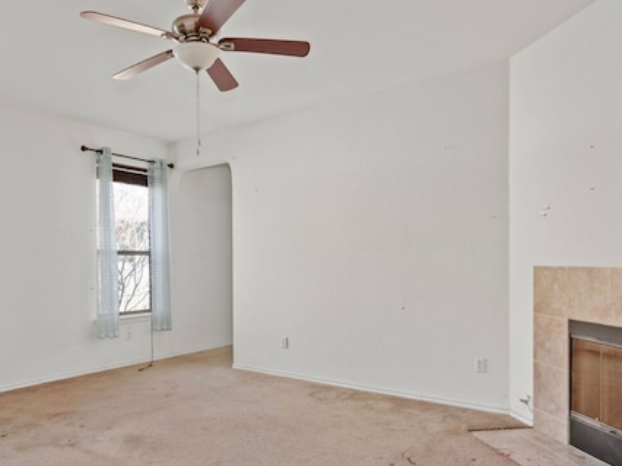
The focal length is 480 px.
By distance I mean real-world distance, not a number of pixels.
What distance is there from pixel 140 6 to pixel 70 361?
353 cm

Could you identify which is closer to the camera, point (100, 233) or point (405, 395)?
point (405, 395)

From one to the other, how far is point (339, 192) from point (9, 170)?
306 cm

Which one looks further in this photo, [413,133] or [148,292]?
[148,292]

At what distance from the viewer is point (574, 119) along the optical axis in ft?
10.4

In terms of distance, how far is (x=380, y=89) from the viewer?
168 inches

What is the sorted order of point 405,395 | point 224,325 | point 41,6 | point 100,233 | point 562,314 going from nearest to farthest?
point 41,6, point 562,314, point 405,395, point 100,233, point 224,325

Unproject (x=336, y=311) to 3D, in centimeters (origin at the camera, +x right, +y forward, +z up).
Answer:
(22, 450, -74)

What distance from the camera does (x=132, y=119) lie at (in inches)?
189

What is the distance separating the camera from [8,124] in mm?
4212

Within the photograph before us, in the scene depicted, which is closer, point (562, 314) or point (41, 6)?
point (41, 6)

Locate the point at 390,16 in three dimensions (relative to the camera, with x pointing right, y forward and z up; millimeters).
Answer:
(450, 2999, 1263)

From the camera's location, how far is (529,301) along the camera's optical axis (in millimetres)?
3526

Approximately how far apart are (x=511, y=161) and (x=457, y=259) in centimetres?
81

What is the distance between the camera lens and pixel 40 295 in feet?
14.3

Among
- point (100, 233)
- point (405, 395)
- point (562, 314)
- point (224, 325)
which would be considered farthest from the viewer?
point (224, 325)

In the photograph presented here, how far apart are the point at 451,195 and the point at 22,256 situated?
3866mm

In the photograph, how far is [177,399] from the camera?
388 centimetres

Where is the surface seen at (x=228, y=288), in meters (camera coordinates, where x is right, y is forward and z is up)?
(-1.16, 6.54, -0.78)

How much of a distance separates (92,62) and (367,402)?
334 cm

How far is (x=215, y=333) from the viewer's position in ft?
20.7

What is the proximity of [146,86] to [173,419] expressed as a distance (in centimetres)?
265

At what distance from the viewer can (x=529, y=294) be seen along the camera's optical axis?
3.53m
